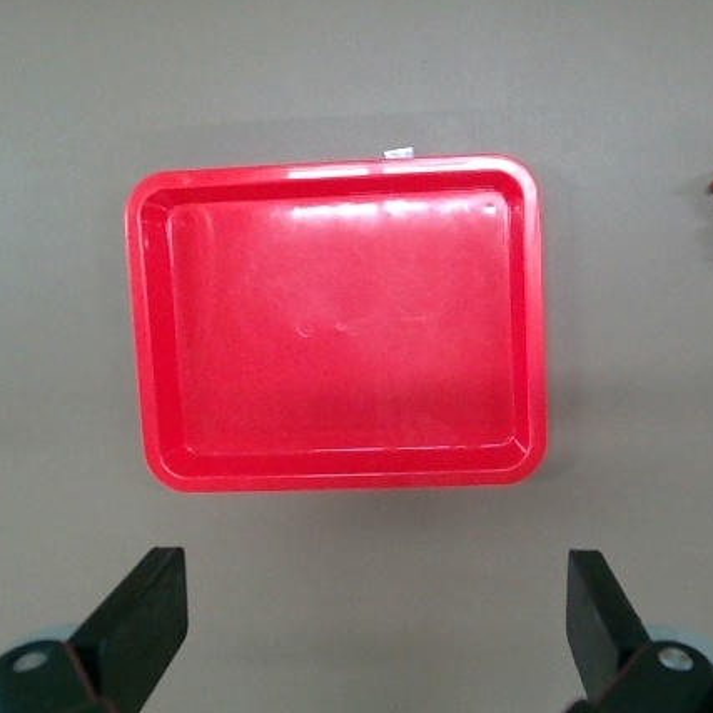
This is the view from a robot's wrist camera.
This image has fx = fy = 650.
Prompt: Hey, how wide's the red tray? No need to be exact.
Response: 33 centimetres.

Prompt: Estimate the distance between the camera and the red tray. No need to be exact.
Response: 54 centimetres.

